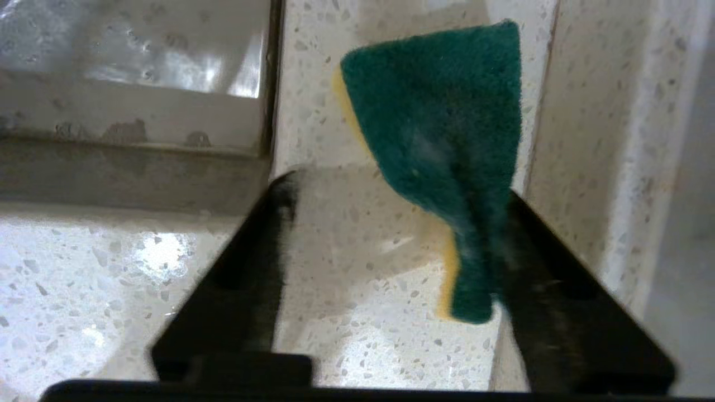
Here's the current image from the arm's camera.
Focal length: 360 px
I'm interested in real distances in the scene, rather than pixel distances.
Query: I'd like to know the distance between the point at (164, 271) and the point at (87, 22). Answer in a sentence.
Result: The Euclidean distance from the point at (164, 271) to the point at (87, 22) measures 28 centimetres.
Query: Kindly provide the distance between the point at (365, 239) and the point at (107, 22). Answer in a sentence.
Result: The vector from the point at (365, 239) to the point at (107, 22) has a length of 31 centimetres.
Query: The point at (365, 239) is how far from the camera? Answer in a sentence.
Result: The point at (365, 239) is at a depth of 14 centimetres.
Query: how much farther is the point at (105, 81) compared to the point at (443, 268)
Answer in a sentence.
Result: Subtracting the depth of the point at (443, 268) from that of the point at (105, 81) gives 16 centimetres.
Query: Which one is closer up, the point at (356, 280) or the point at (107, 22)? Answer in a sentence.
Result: From the camera's viewpoint, the closer of the point at (356, 280) and the point at (107, 22) is the point at (356, 280).
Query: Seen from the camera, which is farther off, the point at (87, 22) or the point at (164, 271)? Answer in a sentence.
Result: Of the point at (87, 22) and the point at (164, 271), the one farther from the camera is the point at (87, 22).
